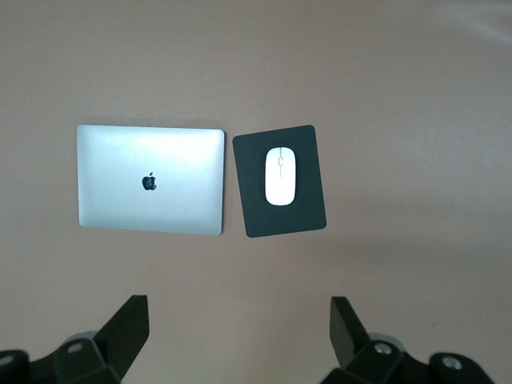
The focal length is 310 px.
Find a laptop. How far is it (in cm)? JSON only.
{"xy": [148, 179], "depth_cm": 62.8}
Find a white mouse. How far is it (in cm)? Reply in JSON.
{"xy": [280, 166], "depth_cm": 60.0}
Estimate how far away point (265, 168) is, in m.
0.62
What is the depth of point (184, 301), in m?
0.66
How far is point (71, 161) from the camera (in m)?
0.64
